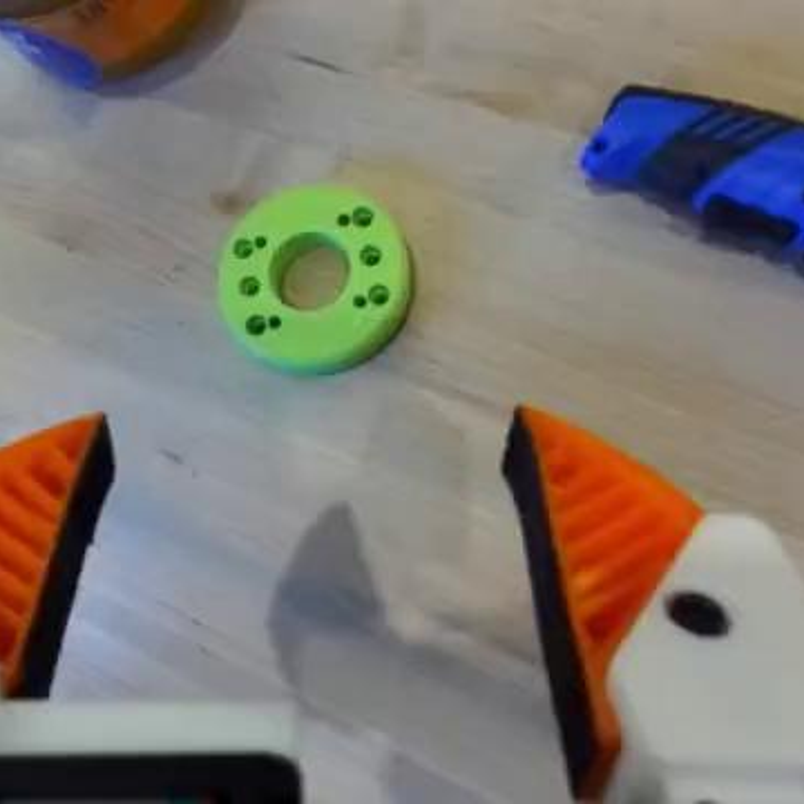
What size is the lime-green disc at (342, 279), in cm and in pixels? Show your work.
Physical size ≈ 8.9 cm
Opposite edges: (219, 279), (412, 279)
Size in pixels = 412 − 219 = 193 px
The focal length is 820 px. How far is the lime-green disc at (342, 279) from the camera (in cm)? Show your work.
Depth = focal length × physical size ÷ size in pixels = 820 × 8.9 ÷ 193 = 37.8 cm
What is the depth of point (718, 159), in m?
0.326
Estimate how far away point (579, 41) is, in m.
0.388
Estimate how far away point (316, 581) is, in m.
0.364
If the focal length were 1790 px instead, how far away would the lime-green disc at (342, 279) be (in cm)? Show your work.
Depth = focal length × physical size ÷ size in pixels = 1790 × 8.9 ÷ 193 = 82.5 cm
